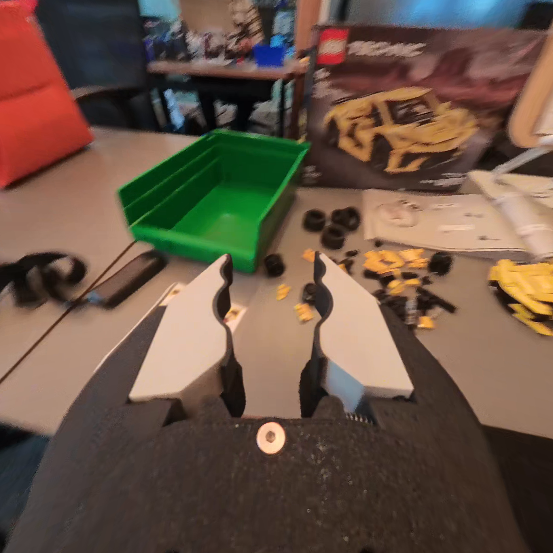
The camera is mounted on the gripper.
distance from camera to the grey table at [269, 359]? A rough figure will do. The grey table at [269, 359] sits about 0.27 metres away.
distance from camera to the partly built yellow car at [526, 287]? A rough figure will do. The partly built yellow car at [526, 287] sits about 0.31 metres away.
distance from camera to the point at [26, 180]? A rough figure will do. The point at [26, 180] sits about 0.53 metres away.
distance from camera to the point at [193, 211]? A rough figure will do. The point at [193, 211] sits about 0.46 metres away.
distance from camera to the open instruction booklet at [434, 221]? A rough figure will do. The open instruction booklet at [434, 221] sits about 0.46 metres away.
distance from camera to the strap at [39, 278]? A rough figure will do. The strap at [39, 278] sits about 0.30 metres away.
